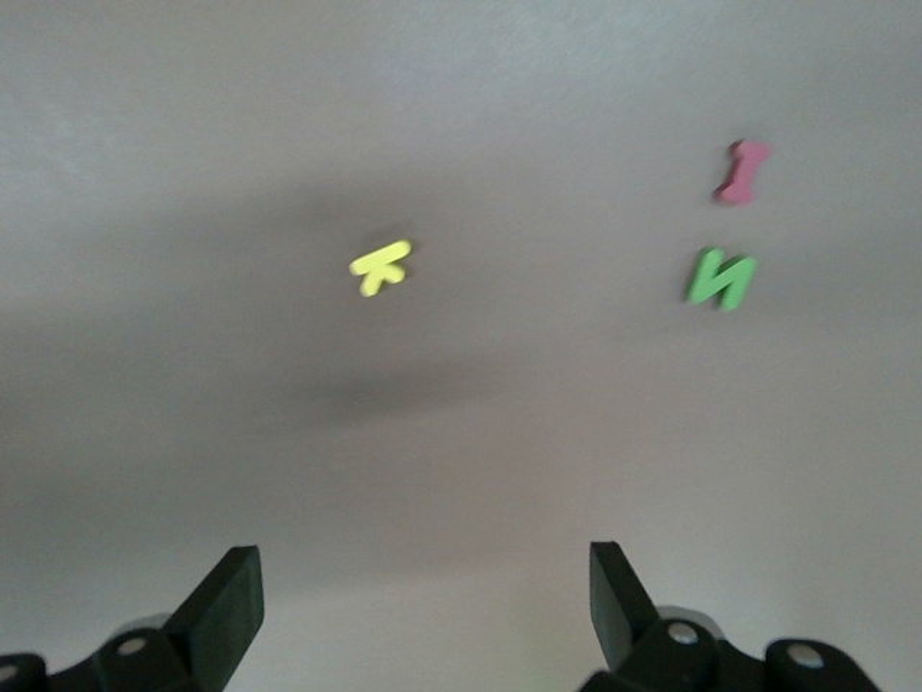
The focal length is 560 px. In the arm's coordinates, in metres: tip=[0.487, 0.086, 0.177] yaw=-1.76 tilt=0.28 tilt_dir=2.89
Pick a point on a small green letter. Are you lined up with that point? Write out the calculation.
Small green letter: pixel (728, 280)
Where the gripper would land: (447, 331)
Gap right in the picture ≈ 0.160 m
Gap up in the picture ≈ 0.031 m
Picture right, in the arm's axes = (cos(yaw), sin(yaw)) = (cos(-1.76), sin(-1.76)) = (-0.188, -0.982)
Picture up, in the arm's axes = (-sin(yaw), cos(yaw)) = (0.982, -0.188)
Move = gap right × picture right + gap up × picture up = 0.160 × (-0.188, -0.982) + 0.031 × (0.982, -0.188) = (0.000, -0.163) m
Target = tip + move = (0.487, 0.086) + (0.000, -0.163) = (0.487, -0.077) m
Distance to move = √(0.000² + (-0.163)²) = 0.163 m
Lined up (within 0.02 m)? 0.163 ≥ 0.02, so no
